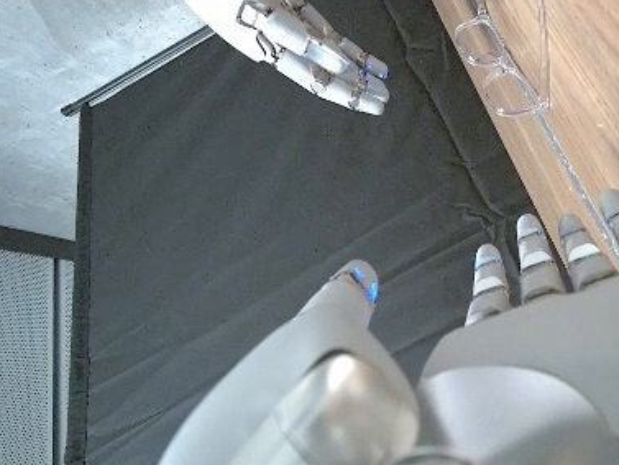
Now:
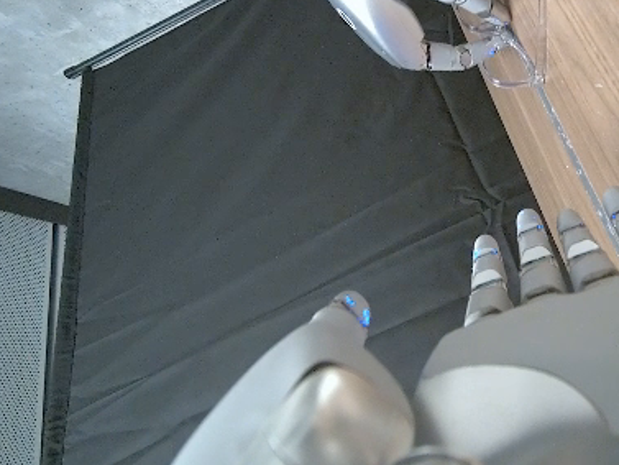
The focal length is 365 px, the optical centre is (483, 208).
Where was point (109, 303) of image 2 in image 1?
[120, 339]
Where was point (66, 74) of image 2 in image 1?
[63, 112]
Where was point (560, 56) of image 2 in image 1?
[561, 93]
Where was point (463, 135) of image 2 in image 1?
[463, 153]
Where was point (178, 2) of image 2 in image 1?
[172, 34]
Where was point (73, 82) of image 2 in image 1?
[70, 119]
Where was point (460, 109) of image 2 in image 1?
[459, 128]
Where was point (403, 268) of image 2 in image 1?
[411, 288]
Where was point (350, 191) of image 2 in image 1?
[355, 214]
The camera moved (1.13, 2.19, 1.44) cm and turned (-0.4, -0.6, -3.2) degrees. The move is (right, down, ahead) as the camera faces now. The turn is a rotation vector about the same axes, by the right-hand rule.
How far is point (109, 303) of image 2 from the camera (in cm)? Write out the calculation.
In image 1: (120, 339)
Lens distortion: small, but non-square pixels can throw off triangulation
Depth by eye ≈ 65.3 cm
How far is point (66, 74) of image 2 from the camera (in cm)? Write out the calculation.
In image 1: (63, 112)
Lens distortion: small, but non-square pixels can throw off triangulation
Depth by eye ≈ 91.8 cm
